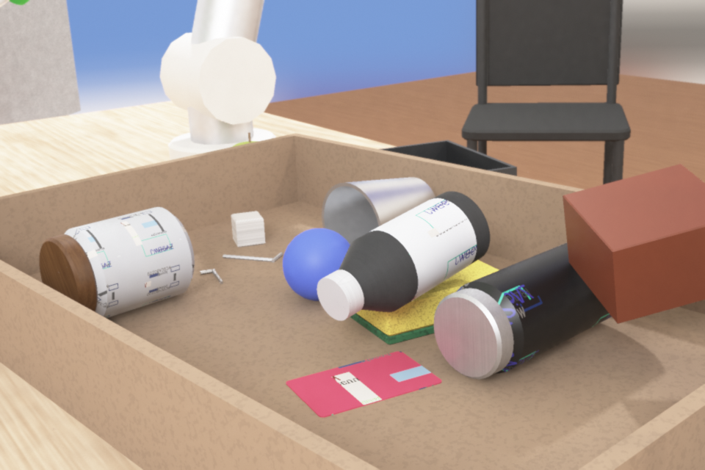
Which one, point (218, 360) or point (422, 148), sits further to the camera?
point (422, 148)

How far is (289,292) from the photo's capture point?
73.8cm

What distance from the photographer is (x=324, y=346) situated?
638mm

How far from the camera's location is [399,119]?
504.1 centimetres

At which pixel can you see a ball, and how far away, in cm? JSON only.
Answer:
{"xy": [313, 260], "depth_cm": 68.7}

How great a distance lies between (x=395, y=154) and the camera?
2.853 ft

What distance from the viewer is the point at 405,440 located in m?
0.516

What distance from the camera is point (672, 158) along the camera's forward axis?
3952 mm

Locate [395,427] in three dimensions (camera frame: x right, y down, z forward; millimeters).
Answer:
(25, 111, 530)

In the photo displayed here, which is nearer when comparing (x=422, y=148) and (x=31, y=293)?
(x=31, y=293)

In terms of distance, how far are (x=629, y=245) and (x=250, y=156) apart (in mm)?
500

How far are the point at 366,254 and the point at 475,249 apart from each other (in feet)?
0.288

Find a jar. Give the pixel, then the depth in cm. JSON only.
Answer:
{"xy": [120, 261], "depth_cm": 67.3}

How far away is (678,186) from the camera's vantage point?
0.565 m

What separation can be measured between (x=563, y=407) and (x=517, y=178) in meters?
0.269

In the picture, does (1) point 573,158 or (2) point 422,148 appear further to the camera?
(1) point 573,158

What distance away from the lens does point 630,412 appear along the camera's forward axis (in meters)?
0.535

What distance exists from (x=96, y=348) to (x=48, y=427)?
78mm

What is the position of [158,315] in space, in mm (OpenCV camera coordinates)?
(-148, 62, 705)
